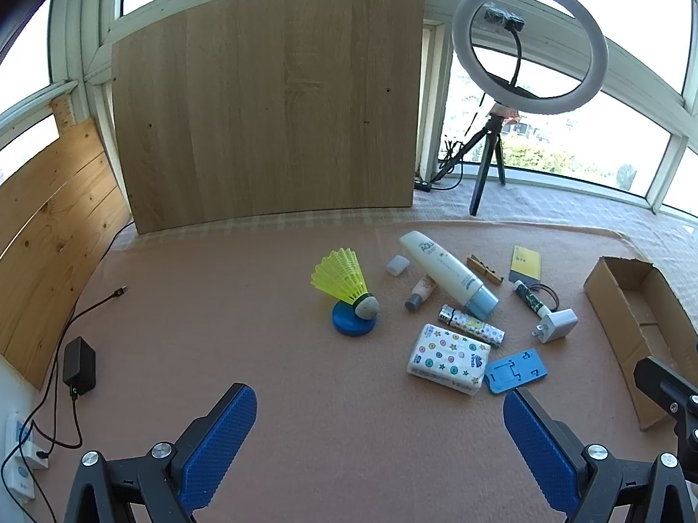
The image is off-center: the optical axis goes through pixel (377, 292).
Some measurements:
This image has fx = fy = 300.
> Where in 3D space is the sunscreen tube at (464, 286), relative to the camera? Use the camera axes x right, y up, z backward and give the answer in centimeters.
[9.8, 1.5, -34.3]
